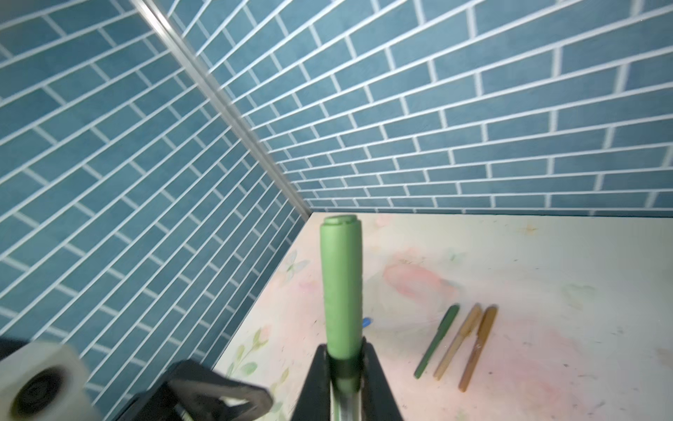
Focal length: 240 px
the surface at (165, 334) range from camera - 60.1 centimetres.
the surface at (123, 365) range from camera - 54.2 centimetres.
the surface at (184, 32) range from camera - 57.9 centimetres.
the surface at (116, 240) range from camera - 52.7 centimetres.
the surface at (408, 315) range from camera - 47.9 centimetres.
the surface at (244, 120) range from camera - 71.9 centimetres.
